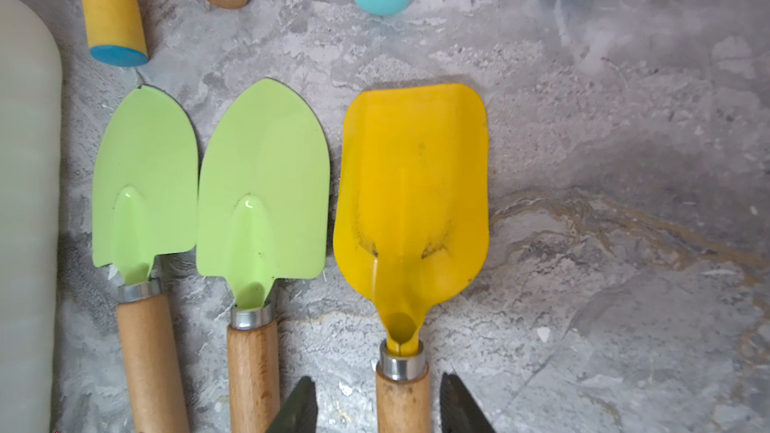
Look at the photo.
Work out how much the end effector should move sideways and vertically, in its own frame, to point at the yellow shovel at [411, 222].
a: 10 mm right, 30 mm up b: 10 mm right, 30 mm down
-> a: 10 mm right, 30 mm up
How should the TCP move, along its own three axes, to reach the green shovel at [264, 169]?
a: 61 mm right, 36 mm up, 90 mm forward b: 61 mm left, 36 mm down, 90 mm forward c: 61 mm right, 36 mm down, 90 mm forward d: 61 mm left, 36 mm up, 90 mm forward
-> d: 61 mm left, 36 mm up, 90 mm forward
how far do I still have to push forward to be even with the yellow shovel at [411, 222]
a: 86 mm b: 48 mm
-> b: 48 mm
